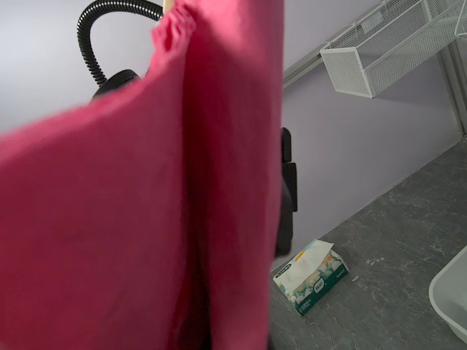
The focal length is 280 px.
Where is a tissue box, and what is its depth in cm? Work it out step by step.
Location: (311, 273)
Opposite edges: (286, 296), (336, 253)
Apparent span = sqrt((336 - 286)^2 + (296 - 253)^2) = 66 px
Actual span ≈ 13.8 cm
Depth = focal length * actual span / apparent span = 280 * 13.8 / 66 = 58.5 cm
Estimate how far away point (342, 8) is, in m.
0.64
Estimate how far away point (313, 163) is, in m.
0.72
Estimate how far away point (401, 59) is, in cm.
52.8
